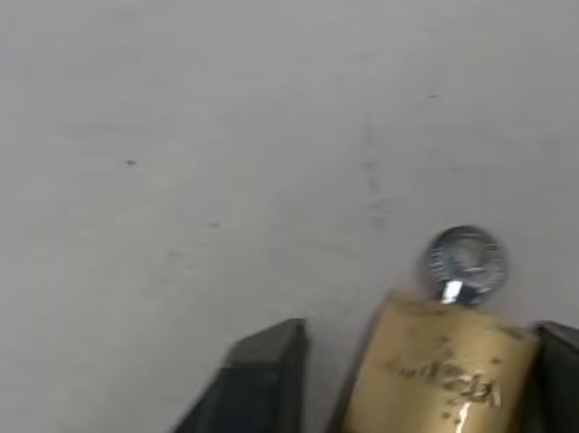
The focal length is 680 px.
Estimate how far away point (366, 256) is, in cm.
10.8
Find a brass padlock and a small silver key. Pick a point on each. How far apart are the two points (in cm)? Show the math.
Brass padlock: pixel (438, 387), depth ~ 9.0 cm
Small silver key: pixel (467, 258), depth ~ 10.7 cm
Gap in the image plane ~ 2.0 cm
Depth gap = 10.7 - 9.0 = 1.7 cm
Total distance = sqrt(gap in the image plane**2 + depth gap**2) = sqrt(2.0**2 + 1.7**2) = 2.6 cm
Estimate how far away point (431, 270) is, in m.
0.106
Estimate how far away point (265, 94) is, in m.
0.117
